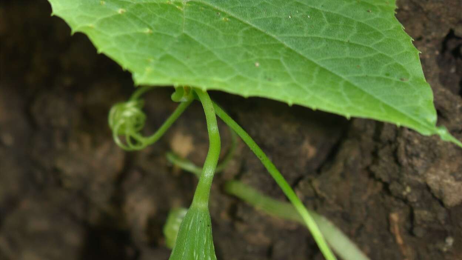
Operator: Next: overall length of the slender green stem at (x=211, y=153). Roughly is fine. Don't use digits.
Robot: Two centimetres
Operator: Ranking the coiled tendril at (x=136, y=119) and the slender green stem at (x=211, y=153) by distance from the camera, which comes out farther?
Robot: The coiled tendril
